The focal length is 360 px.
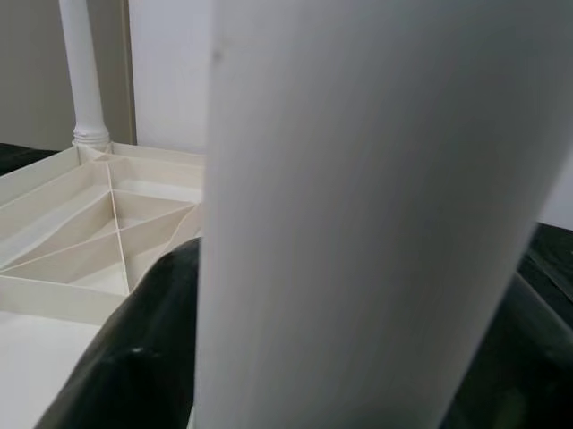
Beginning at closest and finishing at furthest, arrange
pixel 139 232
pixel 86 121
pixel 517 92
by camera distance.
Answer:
pixel 517 92 < pixel 139 232 < pixel 86 121

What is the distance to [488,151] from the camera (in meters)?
0.052

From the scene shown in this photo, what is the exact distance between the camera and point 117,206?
1.374 ft

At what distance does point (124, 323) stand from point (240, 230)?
2.5 cm

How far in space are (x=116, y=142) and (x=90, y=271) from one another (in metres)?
0.286

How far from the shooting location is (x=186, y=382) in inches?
2.48

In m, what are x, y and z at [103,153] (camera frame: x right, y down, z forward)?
(-0.265, -0.081, 0.524)

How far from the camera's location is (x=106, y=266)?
32.6 cm

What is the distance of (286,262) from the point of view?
5.9cm

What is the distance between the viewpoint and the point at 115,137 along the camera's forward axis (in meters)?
0.537

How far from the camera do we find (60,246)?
1.068 ft

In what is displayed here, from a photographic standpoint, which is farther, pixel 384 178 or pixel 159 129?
pixel 159 129

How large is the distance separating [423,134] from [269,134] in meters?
0.022

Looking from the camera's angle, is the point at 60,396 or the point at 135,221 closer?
the point at 60,396

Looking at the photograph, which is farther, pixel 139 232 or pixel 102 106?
pixel 102 106

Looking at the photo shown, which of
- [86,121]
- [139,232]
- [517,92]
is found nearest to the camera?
[517,92]

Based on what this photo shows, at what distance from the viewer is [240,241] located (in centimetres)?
6.1

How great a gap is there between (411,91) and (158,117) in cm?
53.5

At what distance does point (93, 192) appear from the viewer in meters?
0.471

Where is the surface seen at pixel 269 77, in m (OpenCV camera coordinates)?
(-0.003, -0.019, 0.053)

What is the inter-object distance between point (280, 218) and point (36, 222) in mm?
410

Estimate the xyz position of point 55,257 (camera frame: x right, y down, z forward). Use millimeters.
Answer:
(-189, 40, 295)
